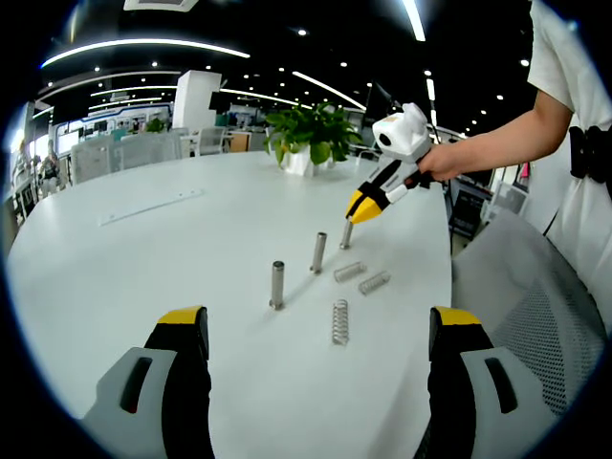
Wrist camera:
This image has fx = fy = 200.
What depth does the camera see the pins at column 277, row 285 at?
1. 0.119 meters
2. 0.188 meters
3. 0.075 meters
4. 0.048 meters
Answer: 2
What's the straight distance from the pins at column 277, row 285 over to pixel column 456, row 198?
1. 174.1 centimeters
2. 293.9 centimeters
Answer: 2
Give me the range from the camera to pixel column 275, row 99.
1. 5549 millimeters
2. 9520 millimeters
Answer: 1
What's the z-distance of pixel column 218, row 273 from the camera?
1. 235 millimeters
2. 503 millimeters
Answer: 1
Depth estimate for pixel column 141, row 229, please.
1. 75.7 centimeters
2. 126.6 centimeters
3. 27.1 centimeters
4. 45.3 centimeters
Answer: 3
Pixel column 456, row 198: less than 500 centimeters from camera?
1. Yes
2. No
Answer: 1
